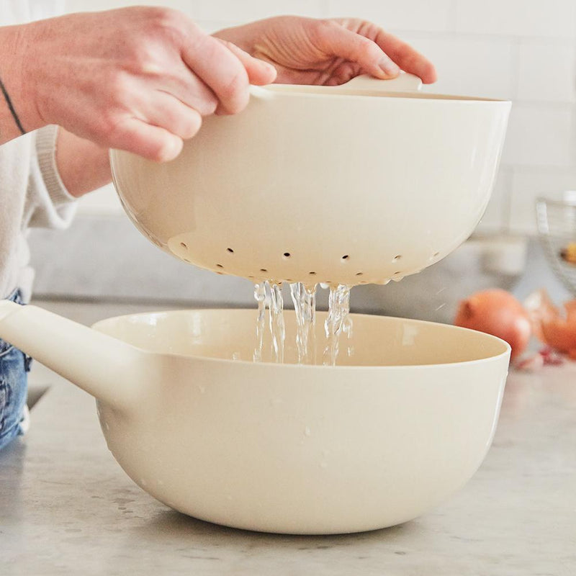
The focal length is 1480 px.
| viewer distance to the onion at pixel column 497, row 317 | 136.3 centimetres |
